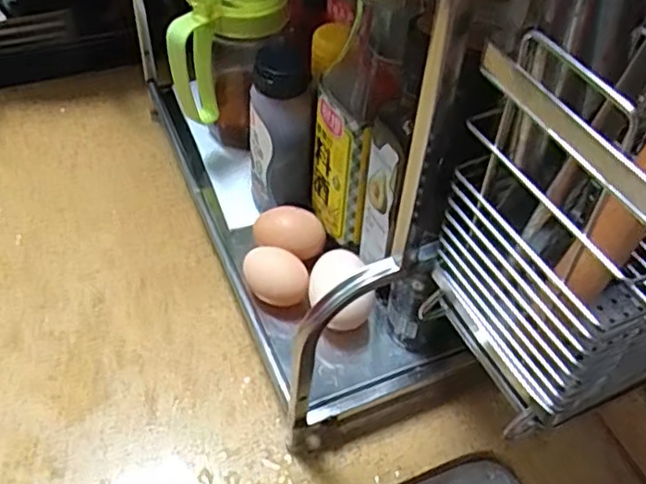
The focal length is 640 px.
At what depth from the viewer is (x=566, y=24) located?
20.6 cm

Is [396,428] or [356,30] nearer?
[356,30]

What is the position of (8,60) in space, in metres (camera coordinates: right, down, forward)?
(-0.352, -0.204, 0.724)

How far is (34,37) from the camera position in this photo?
0.721 metres

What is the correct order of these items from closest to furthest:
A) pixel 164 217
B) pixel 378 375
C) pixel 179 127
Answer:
pixel 378 375 → pixel 164 217 → pixel 179 127

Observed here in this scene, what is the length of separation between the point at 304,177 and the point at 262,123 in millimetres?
52

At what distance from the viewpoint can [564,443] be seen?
45.2 cm

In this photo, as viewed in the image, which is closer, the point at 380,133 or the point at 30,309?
the point at 380,133

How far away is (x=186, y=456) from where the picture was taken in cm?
43.8

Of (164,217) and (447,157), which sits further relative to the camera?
(164,217)

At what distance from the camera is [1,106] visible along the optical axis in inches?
26.62

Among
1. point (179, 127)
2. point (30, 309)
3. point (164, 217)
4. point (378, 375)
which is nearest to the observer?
point (378, 375)

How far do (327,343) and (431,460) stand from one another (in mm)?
108

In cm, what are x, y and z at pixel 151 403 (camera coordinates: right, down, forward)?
(-12.4, 11.6, 46.3)

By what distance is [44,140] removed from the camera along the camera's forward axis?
63.7cm

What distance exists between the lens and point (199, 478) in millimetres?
430

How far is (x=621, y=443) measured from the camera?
0.453 m

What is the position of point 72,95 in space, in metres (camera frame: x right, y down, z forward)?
(-0.270, -0.158, 0.694)

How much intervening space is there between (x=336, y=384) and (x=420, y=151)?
8.87 inches

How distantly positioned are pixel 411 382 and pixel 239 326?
0.144 m

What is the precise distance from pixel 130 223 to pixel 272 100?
19.6cm

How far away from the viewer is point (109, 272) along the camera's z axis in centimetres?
53.7

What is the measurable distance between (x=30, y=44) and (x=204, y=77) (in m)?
0.324
